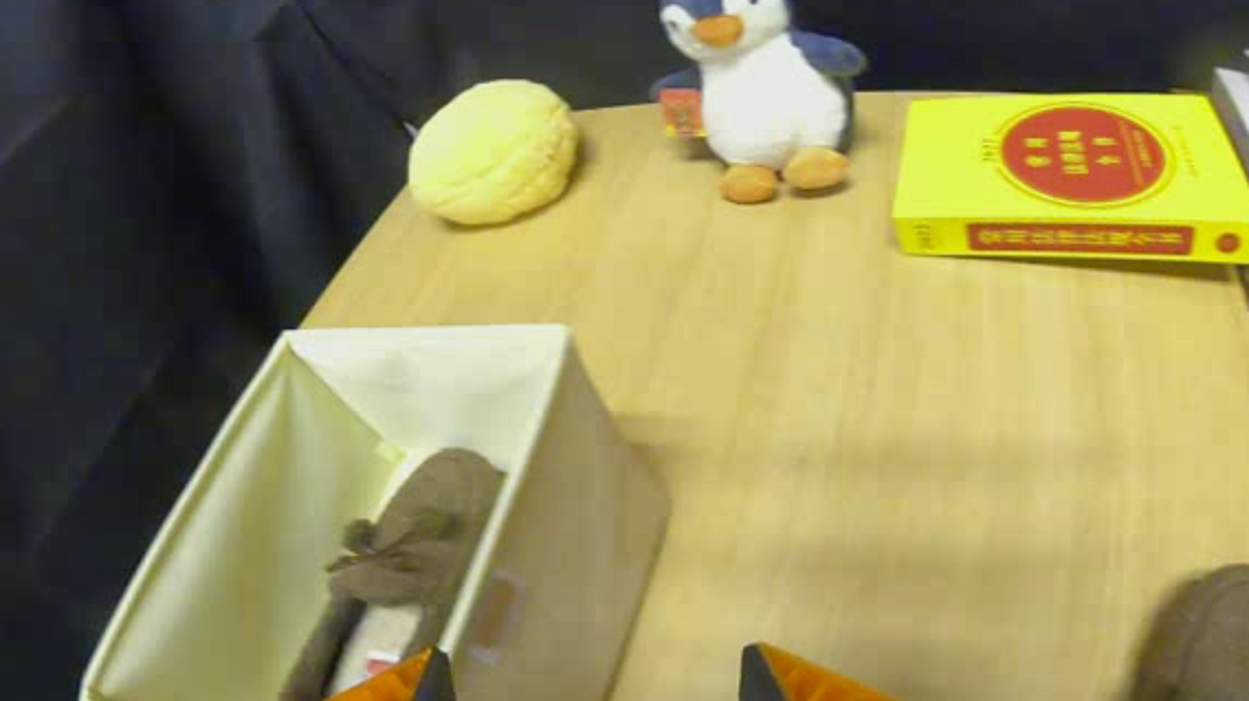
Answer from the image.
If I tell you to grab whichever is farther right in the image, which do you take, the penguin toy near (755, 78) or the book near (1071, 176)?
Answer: the book
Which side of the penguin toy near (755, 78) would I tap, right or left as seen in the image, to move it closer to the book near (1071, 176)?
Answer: left
